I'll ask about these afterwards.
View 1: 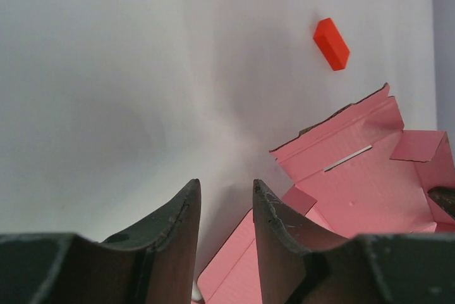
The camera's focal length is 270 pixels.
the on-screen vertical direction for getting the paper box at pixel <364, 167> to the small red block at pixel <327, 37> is up
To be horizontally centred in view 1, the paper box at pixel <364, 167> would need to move left.
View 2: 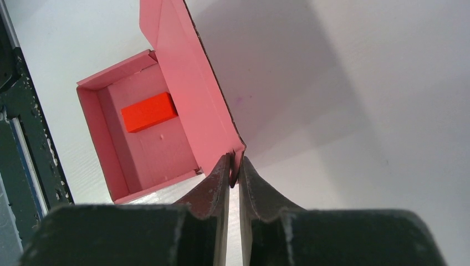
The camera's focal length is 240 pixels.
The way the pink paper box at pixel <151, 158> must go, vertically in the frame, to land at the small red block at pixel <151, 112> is up.
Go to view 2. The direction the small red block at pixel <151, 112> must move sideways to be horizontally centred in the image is right.
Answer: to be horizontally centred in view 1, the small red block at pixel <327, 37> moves left.
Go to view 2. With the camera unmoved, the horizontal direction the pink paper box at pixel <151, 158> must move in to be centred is right.
